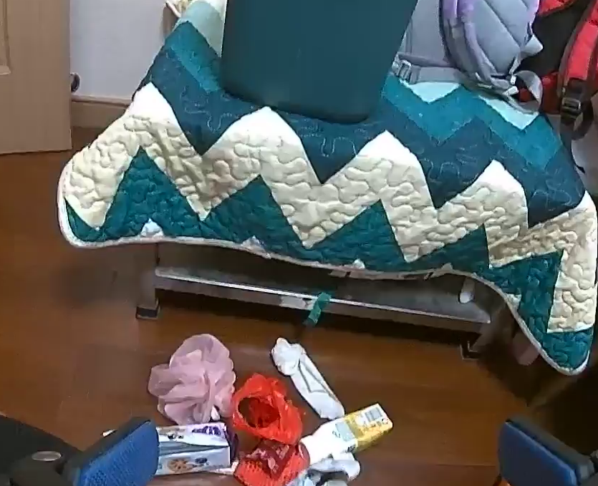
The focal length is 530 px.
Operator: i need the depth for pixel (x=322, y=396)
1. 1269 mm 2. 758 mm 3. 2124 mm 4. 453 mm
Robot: 2
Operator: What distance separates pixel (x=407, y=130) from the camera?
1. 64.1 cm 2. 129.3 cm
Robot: 1
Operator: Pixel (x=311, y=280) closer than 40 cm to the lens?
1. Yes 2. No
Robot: 2
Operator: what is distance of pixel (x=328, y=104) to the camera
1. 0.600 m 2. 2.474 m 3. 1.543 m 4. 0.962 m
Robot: 1
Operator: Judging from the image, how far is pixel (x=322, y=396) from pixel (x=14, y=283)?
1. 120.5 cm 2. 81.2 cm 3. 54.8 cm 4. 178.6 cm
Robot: 3
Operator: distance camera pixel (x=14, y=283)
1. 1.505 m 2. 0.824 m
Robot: 2
